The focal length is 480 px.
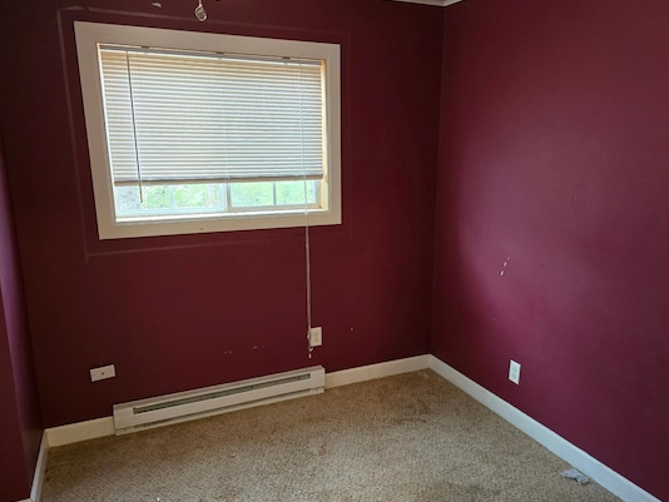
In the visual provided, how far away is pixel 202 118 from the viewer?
104 inches

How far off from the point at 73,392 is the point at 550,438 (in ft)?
8.32

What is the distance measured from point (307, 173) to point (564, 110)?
1.43m

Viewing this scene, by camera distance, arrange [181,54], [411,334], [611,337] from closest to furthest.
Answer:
1. [611,337]
2. [181,54]
3. [411,334]

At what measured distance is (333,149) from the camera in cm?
292

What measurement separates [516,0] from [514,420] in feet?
7.42

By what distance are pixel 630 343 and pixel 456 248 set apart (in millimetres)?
1258

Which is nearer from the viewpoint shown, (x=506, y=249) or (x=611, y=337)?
(x=611, y=337)

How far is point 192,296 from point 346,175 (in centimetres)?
116

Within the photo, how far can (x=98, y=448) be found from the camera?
2566mm

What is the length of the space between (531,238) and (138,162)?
210 cm

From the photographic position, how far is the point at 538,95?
7.85 ft

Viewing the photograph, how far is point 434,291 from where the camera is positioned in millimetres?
3359

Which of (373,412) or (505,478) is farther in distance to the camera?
(373,412)

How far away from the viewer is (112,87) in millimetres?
2464

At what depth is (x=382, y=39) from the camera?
9.60 feet

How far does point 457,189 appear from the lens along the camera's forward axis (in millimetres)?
3046

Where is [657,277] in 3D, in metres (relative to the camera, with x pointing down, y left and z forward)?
(0.11, -1.30, 1.89)

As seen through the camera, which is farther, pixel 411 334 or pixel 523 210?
pixel 411 334

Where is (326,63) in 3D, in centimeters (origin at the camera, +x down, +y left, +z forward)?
(-108, 4, 282)

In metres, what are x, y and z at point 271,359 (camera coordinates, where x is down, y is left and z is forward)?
(0.68, 0.39, 3.02)

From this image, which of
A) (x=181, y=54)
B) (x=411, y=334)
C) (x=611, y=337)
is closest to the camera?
(x=611, y=337)

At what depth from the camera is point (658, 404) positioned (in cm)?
193
